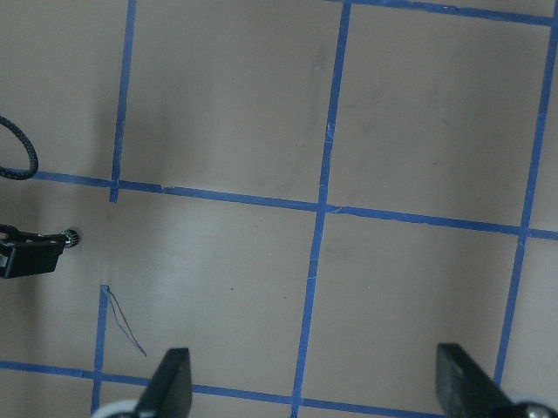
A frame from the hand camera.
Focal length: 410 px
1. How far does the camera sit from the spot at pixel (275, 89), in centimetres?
Around 46.7 centimetres.
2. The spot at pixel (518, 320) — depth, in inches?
Somewhere near 19.0 inches.
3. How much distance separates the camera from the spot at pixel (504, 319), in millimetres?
484 millimetres, roughly.
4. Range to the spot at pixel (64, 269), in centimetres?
About 49.1 centimetres.
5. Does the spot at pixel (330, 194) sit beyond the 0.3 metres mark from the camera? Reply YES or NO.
YES.
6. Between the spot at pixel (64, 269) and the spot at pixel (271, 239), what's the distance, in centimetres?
Close to 25.4 centimetres.
